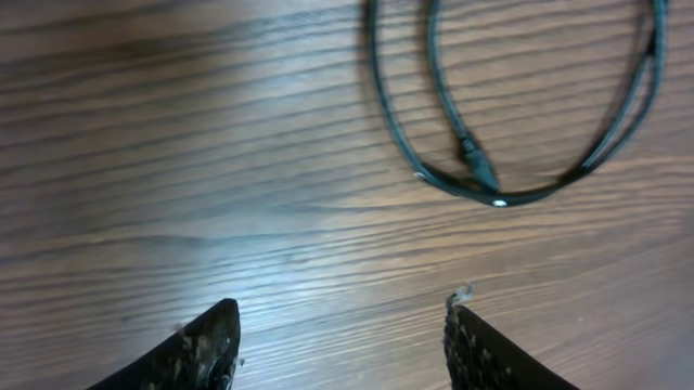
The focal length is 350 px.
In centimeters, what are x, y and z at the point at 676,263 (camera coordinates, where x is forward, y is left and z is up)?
(30.5, -28.8, -5.9)

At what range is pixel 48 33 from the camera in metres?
0.118

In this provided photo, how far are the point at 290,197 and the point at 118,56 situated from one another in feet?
0.284

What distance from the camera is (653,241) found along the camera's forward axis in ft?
0.920

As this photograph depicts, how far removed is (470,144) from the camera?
0.185m

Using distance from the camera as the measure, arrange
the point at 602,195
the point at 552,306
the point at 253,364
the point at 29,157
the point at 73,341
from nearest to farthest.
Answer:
the point at 29,157
the point at 73,341
the point at 253,364
the point at 602,195
the point at 552,306

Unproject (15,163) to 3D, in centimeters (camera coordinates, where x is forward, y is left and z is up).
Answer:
(12.9, 12.3, 1.2)

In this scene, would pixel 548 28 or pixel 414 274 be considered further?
pixel 414 274

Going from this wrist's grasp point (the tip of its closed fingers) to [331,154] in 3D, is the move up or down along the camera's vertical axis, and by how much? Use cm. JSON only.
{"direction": "up", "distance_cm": 5.3}

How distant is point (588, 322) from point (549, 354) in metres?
0.044

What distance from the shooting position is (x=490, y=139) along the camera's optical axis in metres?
0.191

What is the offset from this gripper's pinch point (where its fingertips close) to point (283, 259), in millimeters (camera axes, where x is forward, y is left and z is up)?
(86, 32, 1)

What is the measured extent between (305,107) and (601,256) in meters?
0.255

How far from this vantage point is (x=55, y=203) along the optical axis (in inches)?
5.44

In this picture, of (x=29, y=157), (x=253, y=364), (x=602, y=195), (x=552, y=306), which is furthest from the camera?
(x=552, y=306)

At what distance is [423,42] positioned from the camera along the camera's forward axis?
0.520 ft

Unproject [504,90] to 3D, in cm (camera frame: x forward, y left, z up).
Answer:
(18.2, -8.1, 5.5)

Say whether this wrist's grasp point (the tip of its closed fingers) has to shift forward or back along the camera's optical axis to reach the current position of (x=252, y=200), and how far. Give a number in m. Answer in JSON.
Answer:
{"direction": "forward", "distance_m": 0.068}

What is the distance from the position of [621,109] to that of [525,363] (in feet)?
0.713

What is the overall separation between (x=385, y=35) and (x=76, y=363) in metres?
0.211

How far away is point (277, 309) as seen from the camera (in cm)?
19.2

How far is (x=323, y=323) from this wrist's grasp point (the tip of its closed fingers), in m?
0.120

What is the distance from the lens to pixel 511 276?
24.3 cm

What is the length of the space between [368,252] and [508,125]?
104mm

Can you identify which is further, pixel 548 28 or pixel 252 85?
pixel 548 28

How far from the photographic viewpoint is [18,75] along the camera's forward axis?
0.393 feet

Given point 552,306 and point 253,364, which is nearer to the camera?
point 253,364
